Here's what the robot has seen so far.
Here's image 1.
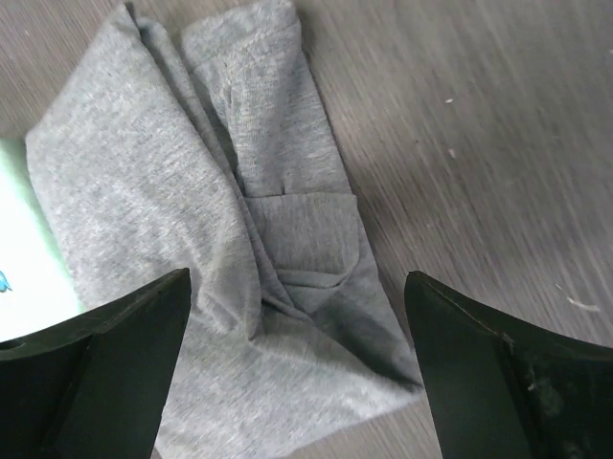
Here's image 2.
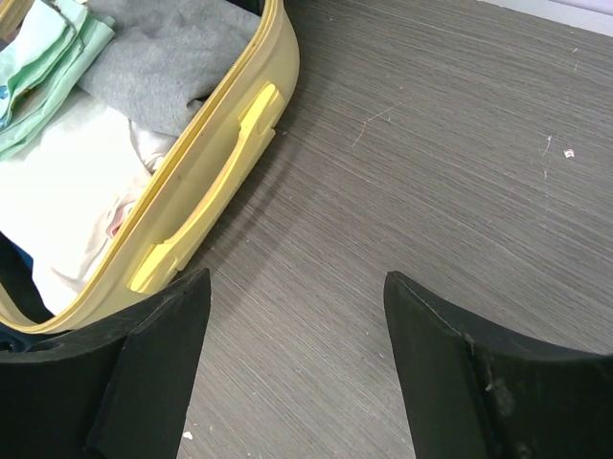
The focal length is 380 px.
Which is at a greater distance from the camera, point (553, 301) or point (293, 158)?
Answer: point (293, 158)
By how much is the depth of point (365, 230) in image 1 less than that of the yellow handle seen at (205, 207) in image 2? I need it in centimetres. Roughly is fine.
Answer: 14 cm
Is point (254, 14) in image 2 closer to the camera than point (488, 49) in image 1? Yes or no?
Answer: no
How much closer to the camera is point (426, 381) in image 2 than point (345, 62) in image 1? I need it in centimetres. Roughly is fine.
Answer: 6 cm
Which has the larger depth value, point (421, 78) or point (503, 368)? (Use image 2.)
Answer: point (421, 78)
